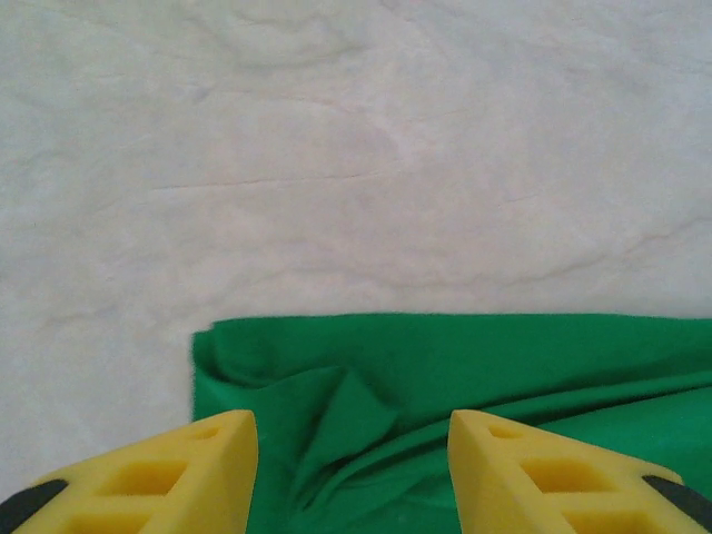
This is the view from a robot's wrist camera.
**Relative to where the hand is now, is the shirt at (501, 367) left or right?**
right

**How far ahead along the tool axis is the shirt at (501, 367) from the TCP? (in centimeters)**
8.4 centimeters

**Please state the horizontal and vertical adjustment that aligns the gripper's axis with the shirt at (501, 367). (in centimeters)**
right: 6.6 centimeters; down: 5.0 centimeters

